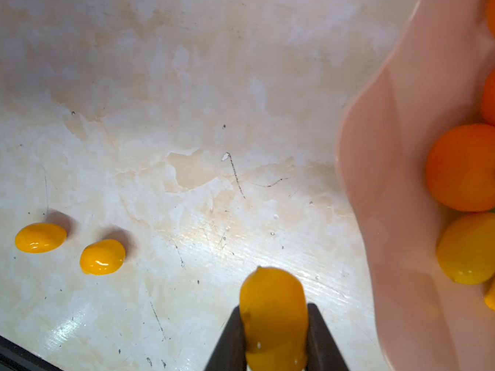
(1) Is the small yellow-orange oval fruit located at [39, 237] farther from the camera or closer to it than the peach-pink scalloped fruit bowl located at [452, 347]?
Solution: farther
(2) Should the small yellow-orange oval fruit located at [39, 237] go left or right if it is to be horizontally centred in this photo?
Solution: right
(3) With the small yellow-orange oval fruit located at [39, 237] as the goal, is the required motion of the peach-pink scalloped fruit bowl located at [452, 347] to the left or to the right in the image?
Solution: left
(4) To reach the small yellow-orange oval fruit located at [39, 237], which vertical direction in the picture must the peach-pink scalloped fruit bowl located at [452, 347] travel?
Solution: up
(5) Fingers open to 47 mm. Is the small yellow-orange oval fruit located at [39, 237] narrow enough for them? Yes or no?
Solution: yes
